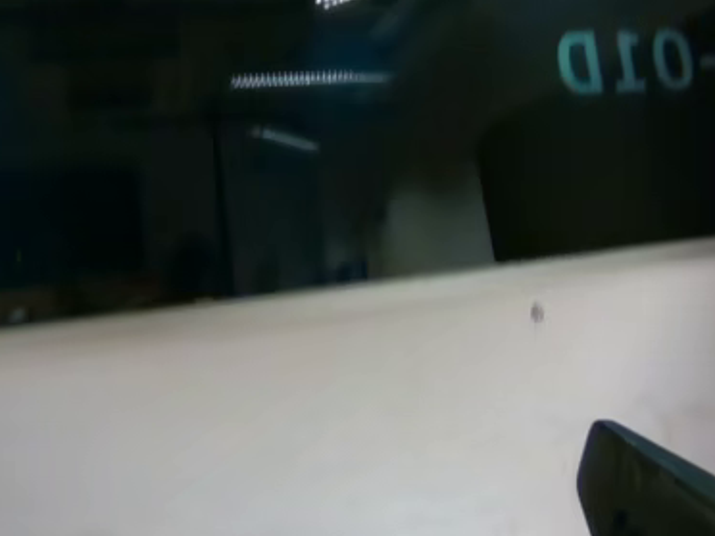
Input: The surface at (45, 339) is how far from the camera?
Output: The camera is 59.9 centimeters from the surface at (45, 339).
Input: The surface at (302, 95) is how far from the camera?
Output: The camera is 72.0 centimeters from the surface at (302, 95).
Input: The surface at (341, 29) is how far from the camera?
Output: The camera is 74.0 centimeters from the surface at (341, 29).
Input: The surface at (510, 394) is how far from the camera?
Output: The camera is 75.3 centimeters from the surface at (510, 394).
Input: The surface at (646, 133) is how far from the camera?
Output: The camera is 86.6 centimeters from the surface at (646, 133).
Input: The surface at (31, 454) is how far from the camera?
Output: The camera is 58.3 centimeters from the surface at (31, 454).
